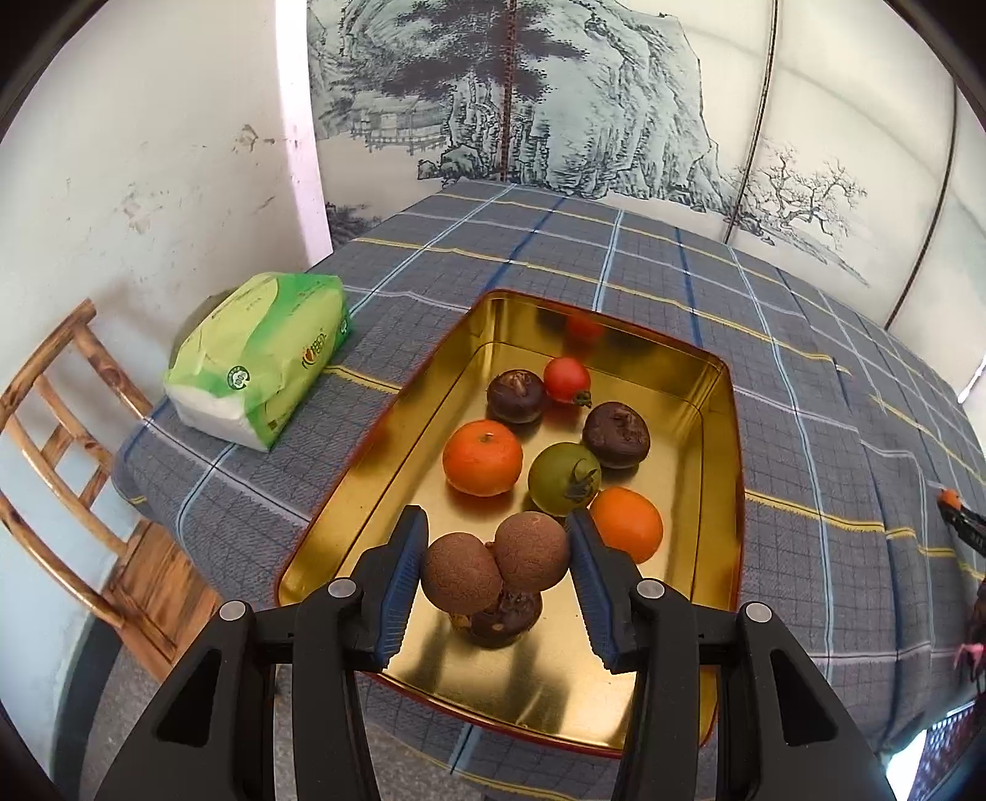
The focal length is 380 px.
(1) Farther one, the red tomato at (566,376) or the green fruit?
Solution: red tomato
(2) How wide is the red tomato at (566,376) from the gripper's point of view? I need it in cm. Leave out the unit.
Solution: 3.0
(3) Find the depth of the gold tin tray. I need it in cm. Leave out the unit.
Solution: 14.1
